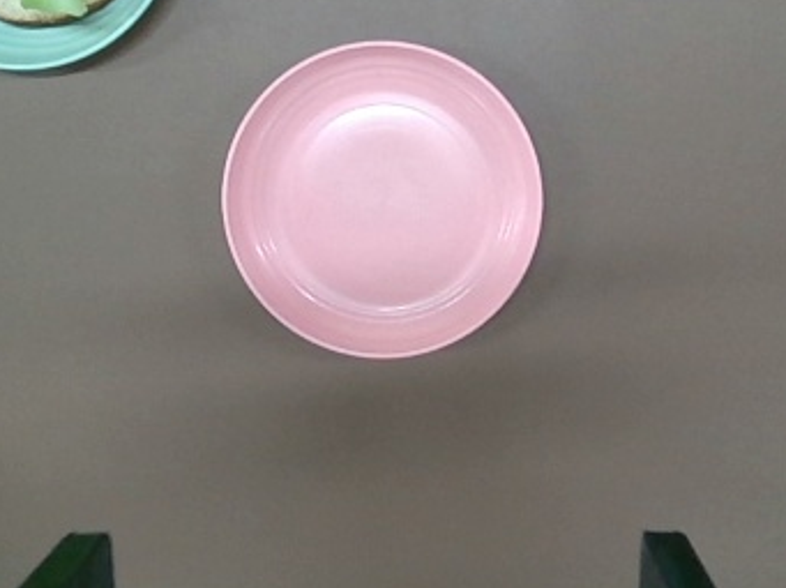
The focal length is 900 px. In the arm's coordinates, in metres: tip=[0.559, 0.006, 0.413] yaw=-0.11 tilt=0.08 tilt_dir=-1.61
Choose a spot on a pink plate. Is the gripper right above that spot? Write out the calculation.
Pink plate: at (379, 171)
Where the gripper would land: (416, 206)
Gap right in the picture: about -0.023 m
Gap up in the picture: about 0.023 m
Picture right, in the arm's axes = (cos(yaw), sin(yaw)) = (cos(-0.11), sin(-0.11)) = (0.994, -0.110)
Picture up, in the arm's axes = (-sin(yaw), cos(yaw)) = (0.110, 0.994)
Move = gap right * picture right + gap up * picture up = -0.023 * (0.994, -0.110) + 0.023 * (0.110, 0.994) = (-0.020, 0.025) m
New position = tip + move = (0.559, 0.006) + (-0.020, 0.025) = (0.539, 0.031) m
Distance to move = sqrt((-0.020)^2 + 0.025^2) = 0.032 m
Lined up (within 0.02 m)? 0.032 >= 0.02, so no
